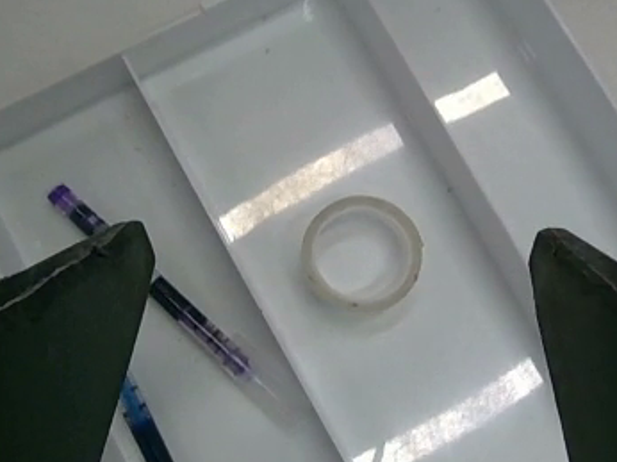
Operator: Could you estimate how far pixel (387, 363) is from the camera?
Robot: 31cm
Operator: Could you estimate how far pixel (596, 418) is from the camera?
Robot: 11cm
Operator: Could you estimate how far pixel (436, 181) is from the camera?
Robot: 32cm
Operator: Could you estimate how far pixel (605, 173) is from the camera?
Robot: 32cm
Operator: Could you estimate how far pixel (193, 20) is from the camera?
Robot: 29cm
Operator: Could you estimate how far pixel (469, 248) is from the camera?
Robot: 32cm
